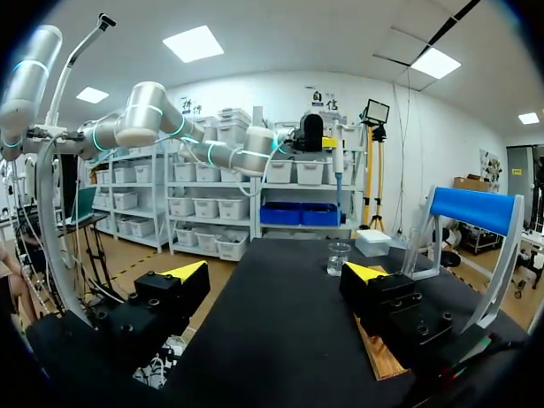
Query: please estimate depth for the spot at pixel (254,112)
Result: The depth of the spot at pixel (254,112) is 6.0 ft.
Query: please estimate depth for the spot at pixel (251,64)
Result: The depth of the spot at pixel (251,64) is 6.8 ft.
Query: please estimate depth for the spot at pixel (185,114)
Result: The depth of the spot at pixel (185,114) is 8.1 ft.
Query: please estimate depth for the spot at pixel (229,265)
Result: The depth of the spot at pixel (229,265) is 6.8 ft.
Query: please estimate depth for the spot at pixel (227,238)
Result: The depth of the spot at pixel (227,238) is 7.2 ft.
